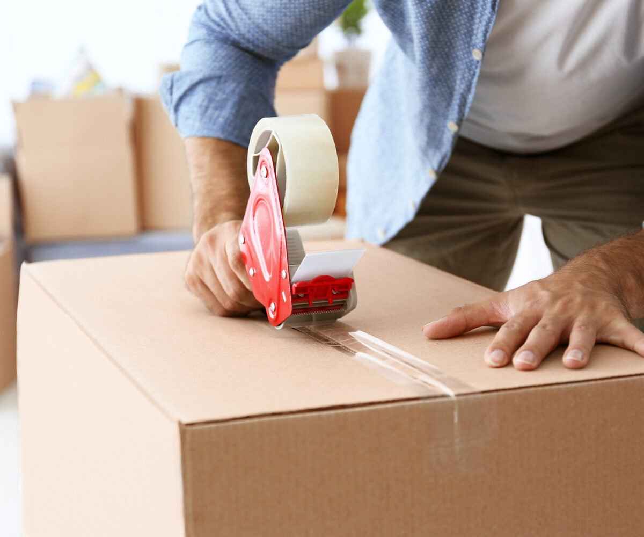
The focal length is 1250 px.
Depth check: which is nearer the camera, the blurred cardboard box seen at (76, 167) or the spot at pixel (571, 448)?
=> spot at pixel (571, 448)
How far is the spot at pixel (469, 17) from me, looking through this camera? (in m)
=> 1.34
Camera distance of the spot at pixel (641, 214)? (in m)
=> 1.58
